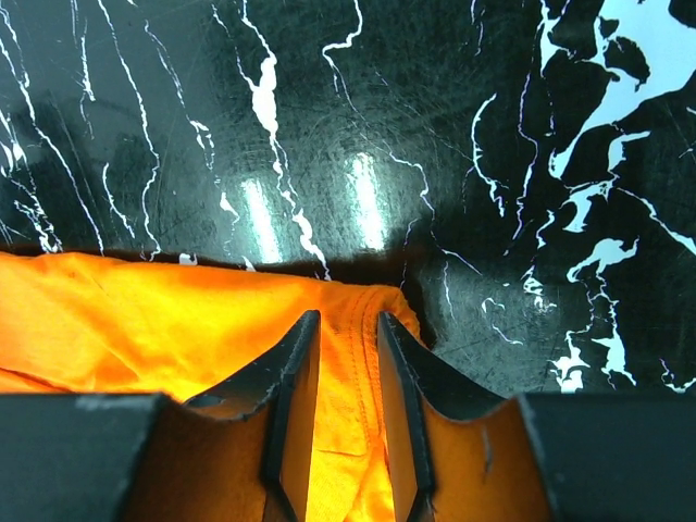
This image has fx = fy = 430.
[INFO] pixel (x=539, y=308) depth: 15.7 centimeters
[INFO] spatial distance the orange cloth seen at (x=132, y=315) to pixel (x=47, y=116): 11.4 centimeters
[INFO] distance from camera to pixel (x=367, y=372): 15.1 centimeters
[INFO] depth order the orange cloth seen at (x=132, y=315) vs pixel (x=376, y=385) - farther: The orange cloth seen at (x=132, y=315)
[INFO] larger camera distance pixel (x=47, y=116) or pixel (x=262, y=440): Pixel (x=47, y=116)
